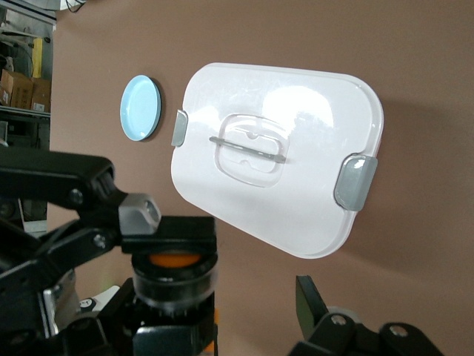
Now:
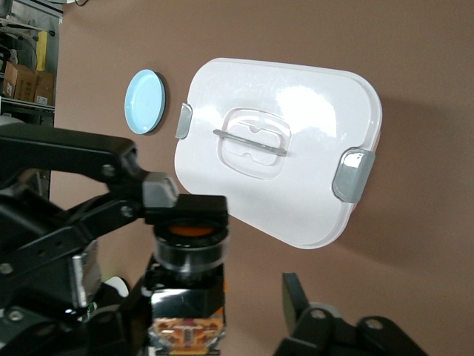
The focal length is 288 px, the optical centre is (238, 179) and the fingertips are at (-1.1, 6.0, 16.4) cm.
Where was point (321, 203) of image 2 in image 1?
[322, 211]
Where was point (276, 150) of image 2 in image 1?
[275, 157]
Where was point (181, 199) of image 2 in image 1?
[164, 224]
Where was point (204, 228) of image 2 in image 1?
[190, 256]
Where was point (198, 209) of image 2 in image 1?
[182, 235]
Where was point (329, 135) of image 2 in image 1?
[329, 141]
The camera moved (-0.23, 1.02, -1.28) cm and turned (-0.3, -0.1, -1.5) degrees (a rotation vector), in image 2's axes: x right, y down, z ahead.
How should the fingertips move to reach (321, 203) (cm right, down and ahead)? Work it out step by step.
Same point in image 1: (322, 211)
Lens distortion: small
Without the rotation = (322, 211) rotated by (0.3, 0.1, 1.5) degrees = (322, 212)
Parallax in y = 212 − 203 = 9 px, too small to triangulate
Estimated depth ≈ 36.7 cm
Right of the camera = (x − centre x) × depth / focal length = (321 − 238) × 36.7 / 288 = 10.6 cm
Down from the camera = (y − centre y) × depth / focal length = (203 − 179) × 36.7 / 288 = 3.1 cm
Offset = (right, down, depth) − fingertips = (10.6, 3.1, 36.7) − (-1.1, 6.0, 16.4) = (11.7, -2.9, 20.3) cm
If I closed now, would that point be between the fingertips? no
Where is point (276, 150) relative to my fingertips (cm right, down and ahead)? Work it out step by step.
Same point in image 1: (275, 157)
Lens distortion: small
Without the rotation = (275, 157) rotated by (0.3, 0.1, 1.5) degrees = (276, 156)
Parallax in y = 156 − 150 = 6 px, too small to triangulate
Estimated depth ≈ 39.5 cm
Right of the camera = (x − centre x) × depth / focal length = (276 − 238) × 39.5 / 288 = 5.2 cm
Down from the camera = (y − centre y) × depth / focal length = (150 − 179) × 39.5 / 288 = -4.0 cm
Offset = (right, down, depth) − fingertips = (5.2, -4.0, 39.5) − (-1.1, 6.0, 16.4) = (6.3, -10.0, 23.1) cm
If I closed now, would that point be between the fingertips? no
